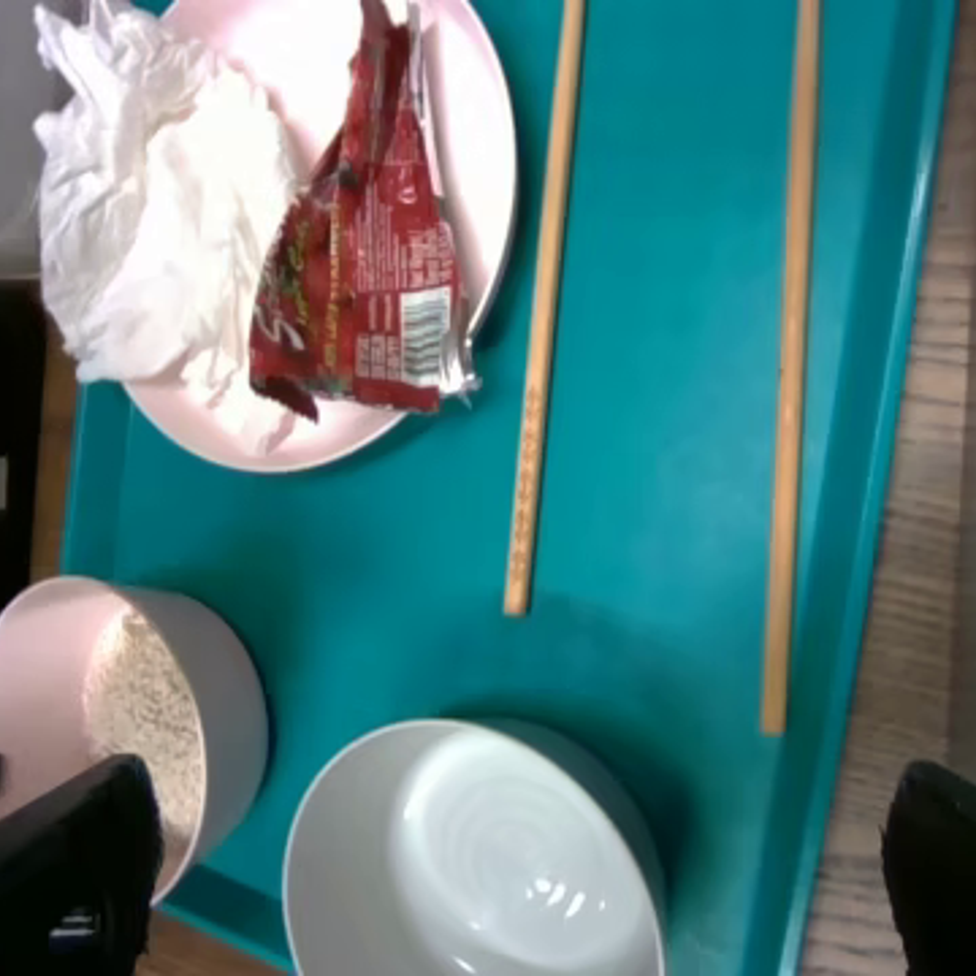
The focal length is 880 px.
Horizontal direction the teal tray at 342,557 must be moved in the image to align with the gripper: right.
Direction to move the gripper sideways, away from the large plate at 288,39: right.
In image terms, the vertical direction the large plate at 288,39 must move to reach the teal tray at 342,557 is down.
